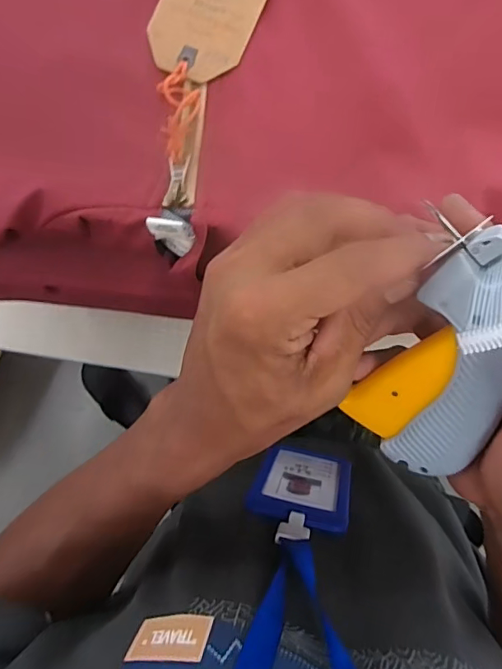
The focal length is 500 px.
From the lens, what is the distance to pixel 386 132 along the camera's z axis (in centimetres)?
27.7

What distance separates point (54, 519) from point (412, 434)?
0.664ft

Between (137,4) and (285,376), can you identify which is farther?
(137,4)

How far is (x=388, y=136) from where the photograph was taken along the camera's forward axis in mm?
277

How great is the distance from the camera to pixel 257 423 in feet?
0.70

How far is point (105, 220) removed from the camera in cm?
28.0

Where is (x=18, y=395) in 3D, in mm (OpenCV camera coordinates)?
(-637, 164, 1440)

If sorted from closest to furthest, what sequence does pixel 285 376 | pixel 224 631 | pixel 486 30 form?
pixel 285 376 < pixel 224 631 < pixel 486 30

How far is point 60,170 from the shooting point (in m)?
0.29

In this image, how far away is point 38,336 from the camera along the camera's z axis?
2.375ft

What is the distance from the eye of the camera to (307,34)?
282 millimetres

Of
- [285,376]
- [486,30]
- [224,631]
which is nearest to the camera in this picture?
[285,376]

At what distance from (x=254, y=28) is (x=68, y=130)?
4.88 inches

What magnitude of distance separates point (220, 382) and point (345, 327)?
2.27 inches

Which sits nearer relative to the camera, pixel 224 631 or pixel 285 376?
pixel 285 376

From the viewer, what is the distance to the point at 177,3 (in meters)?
0.29

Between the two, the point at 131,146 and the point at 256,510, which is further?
the point at 256,510

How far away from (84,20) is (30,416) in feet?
4.55

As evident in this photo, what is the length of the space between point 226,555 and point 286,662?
0.251 ft

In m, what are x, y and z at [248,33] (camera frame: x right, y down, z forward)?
(-0.001, -0.174, 0.282)

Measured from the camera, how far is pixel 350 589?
0.886 ft

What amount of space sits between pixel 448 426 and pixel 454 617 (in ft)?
0.35

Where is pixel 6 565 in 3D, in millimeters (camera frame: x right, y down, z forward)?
(-139, 131, 304)
